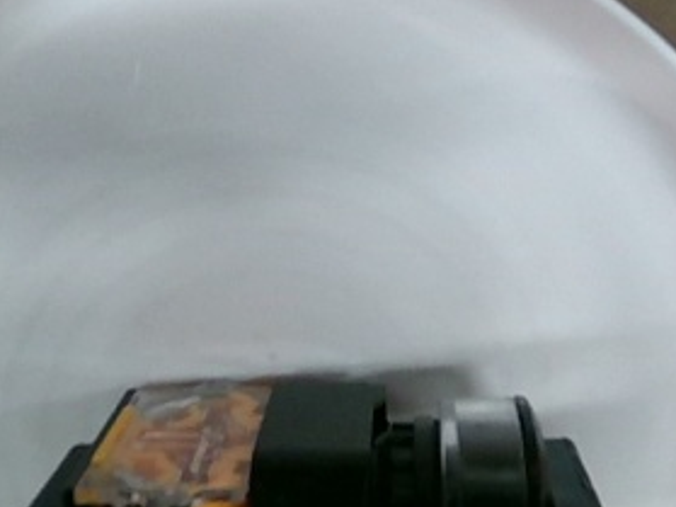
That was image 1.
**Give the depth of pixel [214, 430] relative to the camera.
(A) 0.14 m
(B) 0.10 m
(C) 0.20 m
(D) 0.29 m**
A

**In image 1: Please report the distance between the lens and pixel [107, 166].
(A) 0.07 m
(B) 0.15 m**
B

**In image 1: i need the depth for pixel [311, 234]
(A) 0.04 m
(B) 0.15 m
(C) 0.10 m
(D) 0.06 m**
B

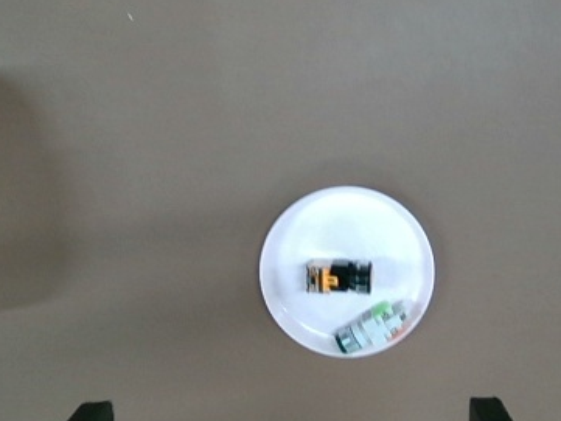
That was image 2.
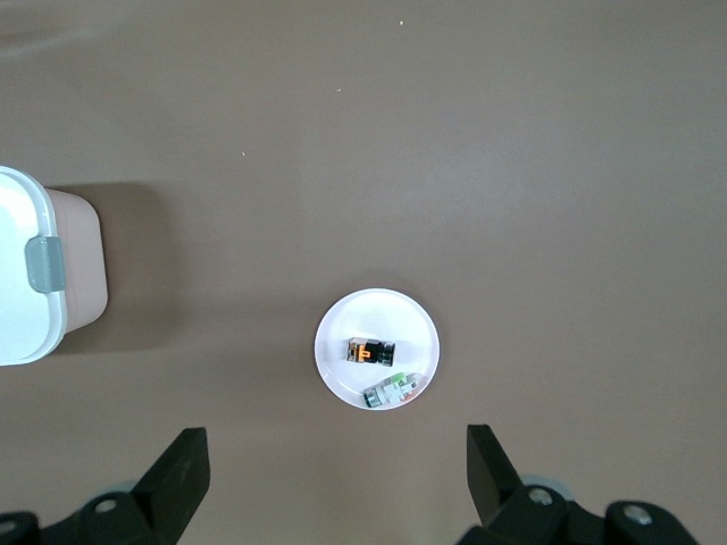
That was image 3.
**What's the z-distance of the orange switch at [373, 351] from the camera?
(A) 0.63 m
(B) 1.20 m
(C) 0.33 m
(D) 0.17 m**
A

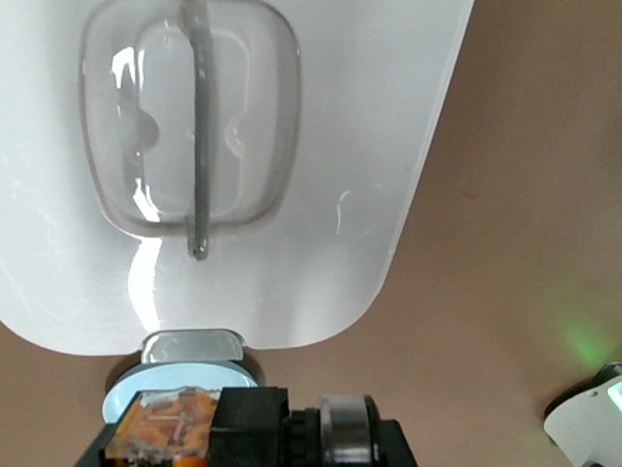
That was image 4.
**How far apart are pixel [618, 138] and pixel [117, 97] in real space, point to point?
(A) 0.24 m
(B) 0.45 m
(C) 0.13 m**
B

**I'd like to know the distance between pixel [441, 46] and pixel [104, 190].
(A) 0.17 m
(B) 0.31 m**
A

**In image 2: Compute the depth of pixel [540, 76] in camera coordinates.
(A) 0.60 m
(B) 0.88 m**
A

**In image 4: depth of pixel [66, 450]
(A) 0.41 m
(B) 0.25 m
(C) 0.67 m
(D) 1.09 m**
C

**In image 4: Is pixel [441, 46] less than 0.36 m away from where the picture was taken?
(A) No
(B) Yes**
B

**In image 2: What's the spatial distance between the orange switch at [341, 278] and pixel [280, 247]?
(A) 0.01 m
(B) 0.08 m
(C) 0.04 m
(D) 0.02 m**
B

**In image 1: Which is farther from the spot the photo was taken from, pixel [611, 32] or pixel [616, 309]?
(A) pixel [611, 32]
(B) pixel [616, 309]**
B

